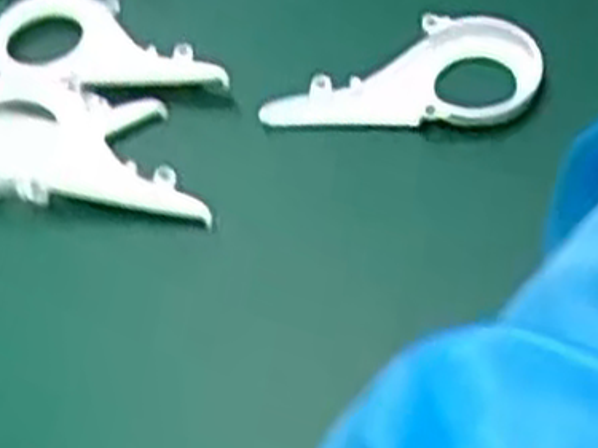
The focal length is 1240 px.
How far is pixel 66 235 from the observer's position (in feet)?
1.396

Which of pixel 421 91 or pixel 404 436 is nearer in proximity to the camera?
pixel 404 436

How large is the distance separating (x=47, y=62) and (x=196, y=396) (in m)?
0.131

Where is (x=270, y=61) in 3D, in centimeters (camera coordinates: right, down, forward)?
(-1.1, -6.4, 49.5)

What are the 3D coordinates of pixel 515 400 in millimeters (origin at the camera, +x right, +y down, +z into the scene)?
(49, 40, 279)

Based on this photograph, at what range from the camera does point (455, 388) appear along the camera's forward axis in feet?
0.931

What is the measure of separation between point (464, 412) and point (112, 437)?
0.210 meters

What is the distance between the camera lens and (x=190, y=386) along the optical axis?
0.449 meters

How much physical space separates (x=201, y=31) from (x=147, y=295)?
0.392ft

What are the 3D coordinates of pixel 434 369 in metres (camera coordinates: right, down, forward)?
(0.032, 0.034, 0.287)

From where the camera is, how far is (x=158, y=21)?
494mm

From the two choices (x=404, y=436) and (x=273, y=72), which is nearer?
(x=404, y=436)

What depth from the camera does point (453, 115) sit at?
418mm

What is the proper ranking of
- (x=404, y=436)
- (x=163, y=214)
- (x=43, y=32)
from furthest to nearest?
(x=43, y=32) → (x=163, y=214) → (x=404, y=436)

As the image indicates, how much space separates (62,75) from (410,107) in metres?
0.125

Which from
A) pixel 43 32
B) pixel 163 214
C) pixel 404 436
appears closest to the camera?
pixel 404 436

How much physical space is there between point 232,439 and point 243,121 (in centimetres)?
11.6

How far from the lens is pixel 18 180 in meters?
0.420

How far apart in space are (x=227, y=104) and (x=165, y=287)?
2.74 inches

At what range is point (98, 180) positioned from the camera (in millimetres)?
420

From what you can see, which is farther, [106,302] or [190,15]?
[190,15]

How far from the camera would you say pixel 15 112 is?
440 mm

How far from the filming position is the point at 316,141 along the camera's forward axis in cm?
43.3
